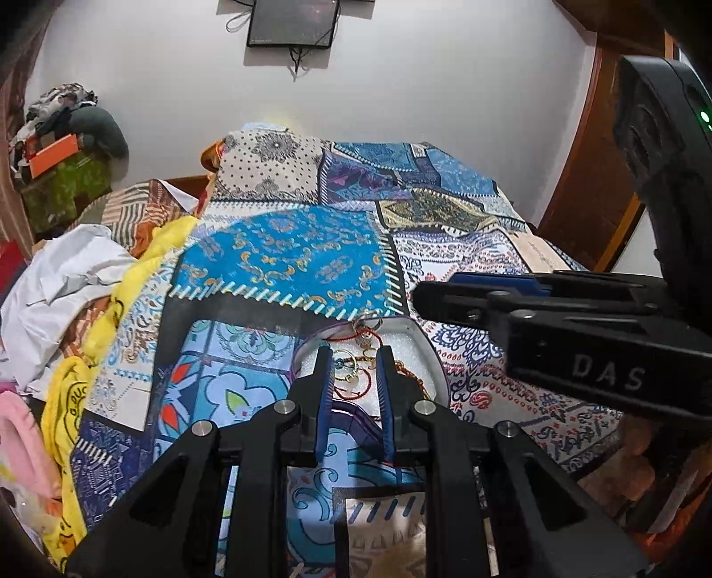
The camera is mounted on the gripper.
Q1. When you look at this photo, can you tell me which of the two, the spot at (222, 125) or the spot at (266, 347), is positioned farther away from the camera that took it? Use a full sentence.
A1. Of the spot at (222, 125) and the spot at (266, 347), the one farther from the camera is the spot at (222, 125).

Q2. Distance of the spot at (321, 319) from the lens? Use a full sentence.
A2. The scene depth at the spot at (321, 319) is 22.5 cm.

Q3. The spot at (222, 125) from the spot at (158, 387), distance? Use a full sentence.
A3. In the real scene, the spot at (222, 125) and the spot at (158, 387) are separated by 139.6 cm, point to point.

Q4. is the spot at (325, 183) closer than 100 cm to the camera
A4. yes

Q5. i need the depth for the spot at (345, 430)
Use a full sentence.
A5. The picture puts the spot at (345, 430) at a depth of 15.2 cm.

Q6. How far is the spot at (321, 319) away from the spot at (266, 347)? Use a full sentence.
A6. The direct distance between the spot at (321, 319) and the spot at (266, 347) works out to 5.3 cm.

